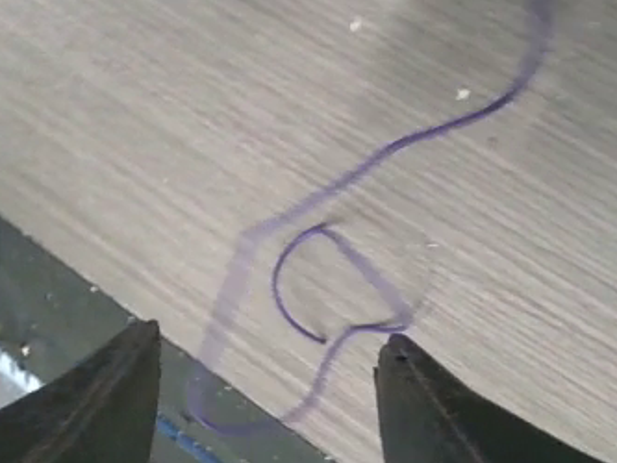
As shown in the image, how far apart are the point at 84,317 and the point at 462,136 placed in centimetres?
21.9

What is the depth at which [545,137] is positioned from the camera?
188mm

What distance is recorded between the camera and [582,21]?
170 mm

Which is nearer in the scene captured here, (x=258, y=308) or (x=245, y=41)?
(x=245, y=41)

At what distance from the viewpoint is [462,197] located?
20.9 centimetres

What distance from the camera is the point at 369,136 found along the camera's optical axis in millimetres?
214

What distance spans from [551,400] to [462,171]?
8.2 cm

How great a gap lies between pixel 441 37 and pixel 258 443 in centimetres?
20.8

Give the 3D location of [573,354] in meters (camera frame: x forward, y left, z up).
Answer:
(0.216, -0.078, -0.037)

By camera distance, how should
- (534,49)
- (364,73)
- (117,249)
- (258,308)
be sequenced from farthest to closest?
(117,249) → (258,308) → (364,73) → (534,49)

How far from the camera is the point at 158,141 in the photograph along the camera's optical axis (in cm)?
25.9

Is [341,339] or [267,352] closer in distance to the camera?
[341,339]

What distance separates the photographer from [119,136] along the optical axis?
26.8 centimetres

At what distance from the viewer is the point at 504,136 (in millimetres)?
193

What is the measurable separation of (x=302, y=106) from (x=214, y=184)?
52 mm

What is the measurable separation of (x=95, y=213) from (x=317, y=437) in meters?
0.13

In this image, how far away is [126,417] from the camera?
0.12 m

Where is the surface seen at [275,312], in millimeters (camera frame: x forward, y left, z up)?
(274, 13, -31)

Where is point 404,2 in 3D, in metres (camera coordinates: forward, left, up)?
(0.189, -0.024, 0.058)

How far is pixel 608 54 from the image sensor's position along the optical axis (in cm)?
17.0

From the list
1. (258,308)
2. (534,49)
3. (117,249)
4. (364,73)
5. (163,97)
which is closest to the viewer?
(534,49)

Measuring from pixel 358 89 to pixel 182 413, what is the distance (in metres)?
0.20

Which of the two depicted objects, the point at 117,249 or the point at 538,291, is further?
the point at 117,249
